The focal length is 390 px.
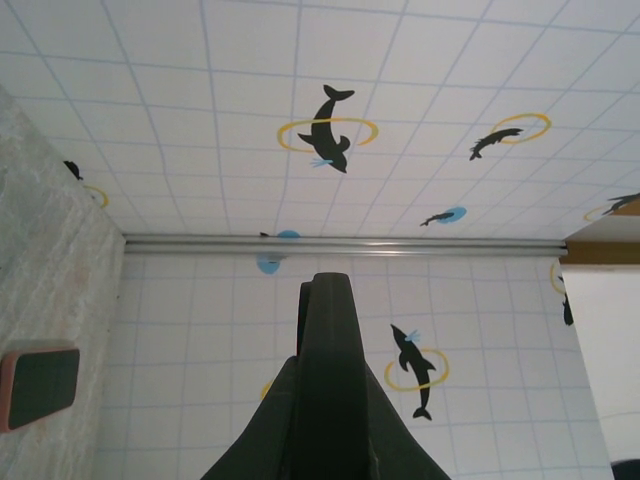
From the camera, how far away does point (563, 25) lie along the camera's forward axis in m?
0.365

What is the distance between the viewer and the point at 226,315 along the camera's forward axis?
0.761 meters

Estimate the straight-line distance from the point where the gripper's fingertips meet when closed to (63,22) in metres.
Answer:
0.395

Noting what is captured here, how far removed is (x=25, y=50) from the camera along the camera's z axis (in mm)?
360

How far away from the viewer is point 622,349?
4.959 feet

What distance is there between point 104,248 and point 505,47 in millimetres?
607

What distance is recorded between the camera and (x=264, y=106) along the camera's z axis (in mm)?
449

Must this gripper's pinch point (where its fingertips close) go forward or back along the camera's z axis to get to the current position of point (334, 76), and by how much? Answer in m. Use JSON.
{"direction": "forward", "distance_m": 0.314}

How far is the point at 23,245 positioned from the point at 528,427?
890mm

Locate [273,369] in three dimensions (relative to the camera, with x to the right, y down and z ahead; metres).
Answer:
(-0.086, 0.240, 0.738)

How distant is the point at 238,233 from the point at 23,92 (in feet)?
1.400

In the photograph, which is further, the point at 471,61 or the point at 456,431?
the point at 456,431

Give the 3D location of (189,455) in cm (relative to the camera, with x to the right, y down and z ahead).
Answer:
(-22.2, 36.6, 66.7)

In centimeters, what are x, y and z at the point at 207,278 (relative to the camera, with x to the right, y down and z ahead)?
(-22.2, 7.3, 78.0)

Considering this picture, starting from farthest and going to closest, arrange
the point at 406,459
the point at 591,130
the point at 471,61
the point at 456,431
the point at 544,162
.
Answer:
the point at 456,431 → the point at 544,162 → the point at 591,130 → the point at 471,61 → the point at 406,459

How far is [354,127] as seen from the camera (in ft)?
1.615

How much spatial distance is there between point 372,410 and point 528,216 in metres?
0.815

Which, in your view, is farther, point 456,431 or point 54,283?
point 456,431

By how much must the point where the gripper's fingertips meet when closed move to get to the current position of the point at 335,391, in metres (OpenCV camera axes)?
(0.002, -0.007, -0.027)

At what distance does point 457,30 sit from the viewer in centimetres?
36.5

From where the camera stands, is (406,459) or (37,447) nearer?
(406,459)

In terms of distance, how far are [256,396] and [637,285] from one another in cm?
140.3

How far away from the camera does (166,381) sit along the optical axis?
703 mm

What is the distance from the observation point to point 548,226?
825 mm

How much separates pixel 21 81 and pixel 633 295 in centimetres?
177.5

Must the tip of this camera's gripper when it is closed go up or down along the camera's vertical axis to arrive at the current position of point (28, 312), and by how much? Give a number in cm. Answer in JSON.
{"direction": "down", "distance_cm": 4.2}

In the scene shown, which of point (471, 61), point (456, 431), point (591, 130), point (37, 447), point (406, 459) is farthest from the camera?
point (456, 431)
